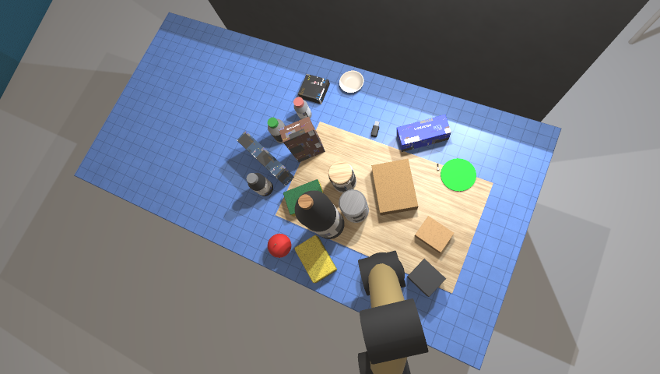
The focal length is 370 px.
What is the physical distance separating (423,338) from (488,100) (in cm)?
109.7

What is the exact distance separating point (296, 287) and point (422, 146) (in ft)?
3.938

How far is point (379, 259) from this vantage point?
34.42 inches

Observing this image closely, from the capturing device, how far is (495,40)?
1.095 m

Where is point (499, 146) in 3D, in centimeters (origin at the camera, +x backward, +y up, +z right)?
(-105.6, 11.8, 48.8)

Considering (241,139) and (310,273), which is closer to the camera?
(310,273)

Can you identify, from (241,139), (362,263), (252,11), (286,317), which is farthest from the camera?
(286,317)

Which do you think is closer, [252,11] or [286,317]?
[252,11]

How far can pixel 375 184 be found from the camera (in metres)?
1.043

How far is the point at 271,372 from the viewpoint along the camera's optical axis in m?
1.891

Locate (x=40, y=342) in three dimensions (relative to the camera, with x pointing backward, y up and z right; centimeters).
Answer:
(-215.1, -91.1, -170.1)

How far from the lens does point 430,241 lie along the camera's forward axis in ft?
3.247

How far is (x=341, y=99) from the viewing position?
46.47 inches

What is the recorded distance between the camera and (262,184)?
3.479 ft

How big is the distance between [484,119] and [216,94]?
0.875 m

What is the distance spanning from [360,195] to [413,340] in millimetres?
450

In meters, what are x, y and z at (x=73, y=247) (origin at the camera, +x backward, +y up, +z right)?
(-2.275, -0.374, -1.592)

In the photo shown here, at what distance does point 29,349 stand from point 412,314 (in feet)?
8.399

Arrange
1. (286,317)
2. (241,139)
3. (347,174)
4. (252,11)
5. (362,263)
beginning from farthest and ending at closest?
1. (286,317)
2. (252,11)
3. (241,139)
4. (347,174)
5. (362,263)

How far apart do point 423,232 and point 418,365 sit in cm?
109.7

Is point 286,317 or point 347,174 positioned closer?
point 347,174

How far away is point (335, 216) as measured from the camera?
0.920 meters

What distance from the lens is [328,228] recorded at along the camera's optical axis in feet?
3.015
